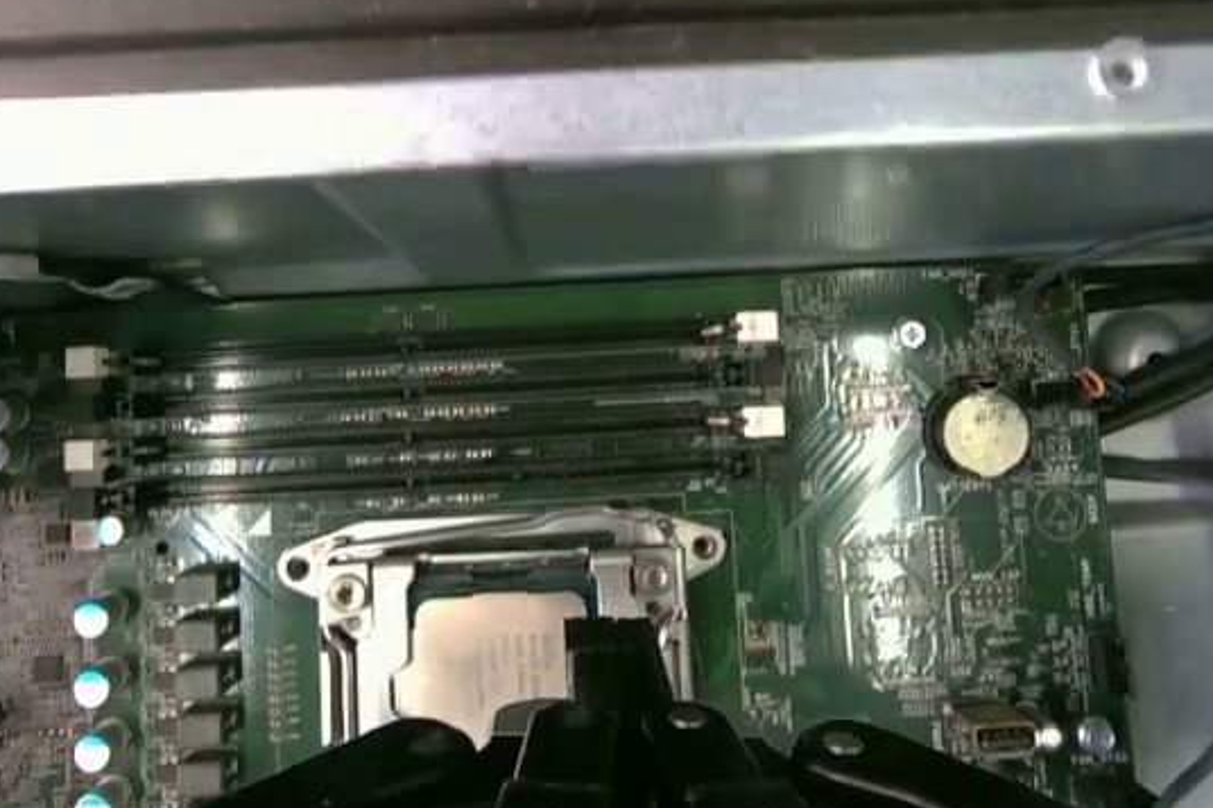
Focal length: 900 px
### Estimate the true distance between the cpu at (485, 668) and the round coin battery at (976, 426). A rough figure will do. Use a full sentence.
The straight-line distance between the cpu and the round coin battery is 0.12 m.

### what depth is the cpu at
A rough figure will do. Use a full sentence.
The picture puts the cpu at a depth of 0.20 m.

